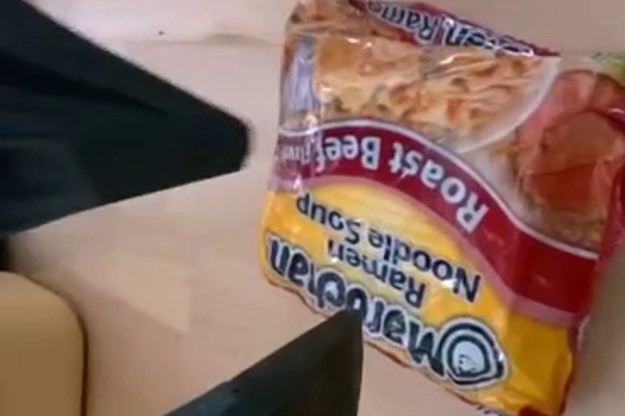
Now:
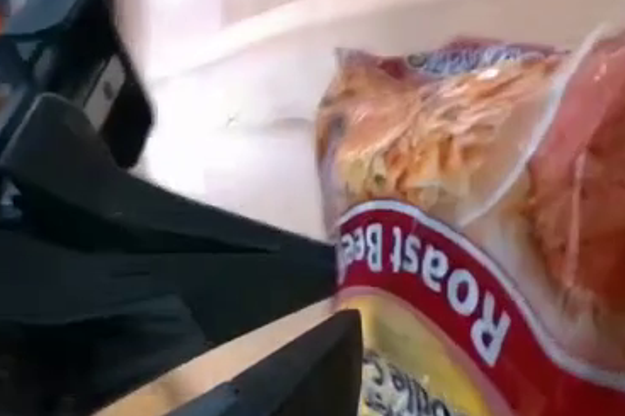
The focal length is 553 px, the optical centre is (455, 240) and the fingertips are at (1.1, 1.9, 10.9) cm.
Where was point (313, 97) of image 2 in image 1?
[258, 17]
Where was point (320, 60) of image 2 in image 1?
out of view
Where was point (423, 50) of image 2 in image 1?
out of view
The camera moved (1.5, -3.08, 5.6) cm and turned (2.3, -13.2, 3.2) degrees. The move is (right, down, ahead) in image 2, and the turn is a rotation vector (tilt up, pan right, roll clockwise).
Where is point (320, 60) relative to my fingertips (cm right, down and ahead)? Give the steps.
In image 1: out of view, so can't triangulate
Depth ≈ 19.0 cm
Right of the camera = (x - centre x) · depth / focal length = (320 - 455) · 19.0 / 553 = -4.6 cm
Down from the camera = (y - centre y) · depth / focal length = (60 - 240) · 19.0 / 553 = -6.2 cm
From the fingertips = (right, down, depth) - fingertips = (-4.6, -6.2, 19.0) - (1.1, 1.9, 10.9) = (-5.7, -8.1, 8.1) cm
Between the fingers? no
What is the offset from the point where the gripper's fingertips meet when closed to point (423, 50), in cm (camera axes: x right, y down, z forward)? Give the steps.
In image 1: out of view, so can't triangulate
Depth ≈ 15.2 cm
Right of the camera = (x - centre x) · depth / focal length = (423 - 455) · 15.2 / 553 = -0.9 cm
Down from the camera = (y - centre y) · depth / focal length = (50 - 240) · 15.2 / 553 = -5.2 cm
From the fingertips = (right, down, depth) - fingertips = (-0.9, -5.2, 15.2) - (1.1, 1.9, 10.9) = (-2.0, -7.1, 4.3) cm
Between the fingers? no
